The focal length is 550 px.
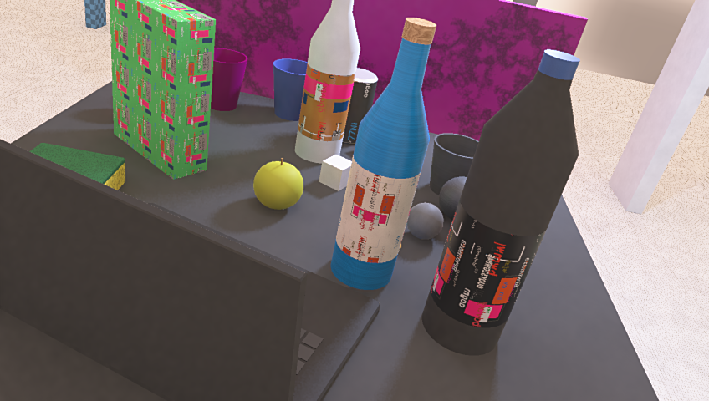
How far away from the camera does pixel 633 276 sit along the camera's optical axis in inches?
82.97

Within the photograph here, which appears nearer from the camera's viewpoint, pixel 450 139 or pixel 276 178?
pixel 276 178

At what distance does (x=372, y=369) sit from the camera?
1.783 feet

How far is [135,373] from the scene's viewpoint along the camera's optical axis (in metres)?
0.47

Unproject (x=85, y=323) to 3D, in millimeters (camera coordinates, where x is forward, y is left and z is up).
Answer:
(459, 223, -102)

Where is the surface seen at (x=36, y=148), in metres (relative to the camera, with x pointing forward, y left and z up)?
(0.711, 0.408, 0.067)

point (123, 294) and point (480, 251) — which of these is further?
point (480, 251)

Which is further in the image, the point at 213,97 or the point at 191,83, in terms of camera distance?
the point at 213,97

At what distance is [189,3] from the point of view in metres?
1.13

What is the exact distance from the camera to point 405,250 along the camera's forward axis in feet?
2.41

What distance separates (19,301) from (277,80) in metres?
0.61

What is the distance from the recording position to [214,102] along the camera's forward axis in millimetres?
1000

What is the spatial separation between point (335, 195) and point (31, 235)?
0.46 m

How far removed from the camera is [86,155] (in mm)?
718

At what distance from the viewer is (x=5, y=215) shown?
0.42m

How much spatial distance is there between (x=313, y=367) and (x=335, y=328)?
5.8 centimetres

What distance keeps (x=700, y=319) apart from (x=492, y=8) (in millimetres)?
1505

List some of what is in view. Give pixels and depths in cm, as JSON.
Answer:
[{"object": "block", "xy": [335, 172], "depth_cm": 82.6}, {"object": "bottle", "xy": [504, 210], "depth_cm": 49.9}, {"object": "box", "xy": [162, 82], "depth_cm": 72.6}]
